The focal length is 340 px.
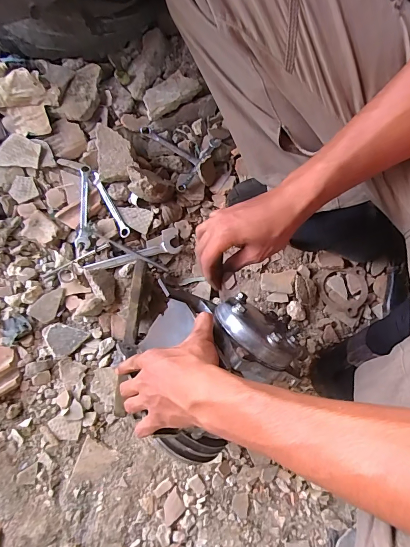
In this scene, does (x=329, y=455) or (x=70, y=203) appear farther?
(x=70, y=203)

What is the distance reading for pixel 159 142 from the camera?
2.053 ft

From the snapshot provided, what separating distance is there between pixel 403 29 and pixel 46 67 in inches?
24.26

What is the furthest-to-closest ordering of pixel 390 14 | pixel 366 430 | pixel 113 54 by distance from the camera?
pixel 113 54, pixel 390 14, pixel 366 430

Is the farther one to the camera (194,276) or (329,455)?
(194,276)

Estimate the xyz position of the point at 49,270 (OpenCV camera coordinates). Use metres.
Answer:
(-0.264, -0.006, 0.574)

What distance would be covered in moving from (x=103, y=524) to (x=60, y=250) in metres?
0.425

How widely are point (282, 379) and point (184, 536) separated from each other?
0.920ft

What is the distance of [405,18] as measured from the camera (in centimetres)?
33.7

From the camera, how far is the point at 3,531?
48.6 centimetres

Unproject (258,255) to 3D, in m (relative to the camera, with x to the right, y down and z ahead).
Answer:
(0.060, -0.020, 0.376)

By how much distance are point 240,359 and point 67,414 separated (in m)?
0.314

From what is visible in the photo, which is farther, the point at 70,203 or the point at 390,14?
the point at 70,203

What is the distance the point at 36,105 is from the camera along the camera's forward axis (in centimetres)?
62.4

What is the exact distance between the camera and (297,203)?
0.349 meters

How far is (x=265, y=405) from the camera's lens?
0.256 metres

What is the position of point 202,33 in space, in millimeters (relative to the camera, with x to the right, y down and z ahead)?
(-3, -267, 378)

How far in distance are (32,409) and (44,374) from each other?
0.179 feet

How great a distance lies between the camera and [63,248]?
1.923ft

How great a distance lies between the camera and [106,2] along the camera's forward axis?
551 millimetres

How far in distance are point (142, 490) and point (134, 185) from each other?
0.472 meters

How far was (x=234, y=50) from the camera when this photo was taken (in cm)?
36.5

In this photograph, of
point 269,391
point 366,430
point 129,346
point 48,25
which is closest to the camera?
point 366,430
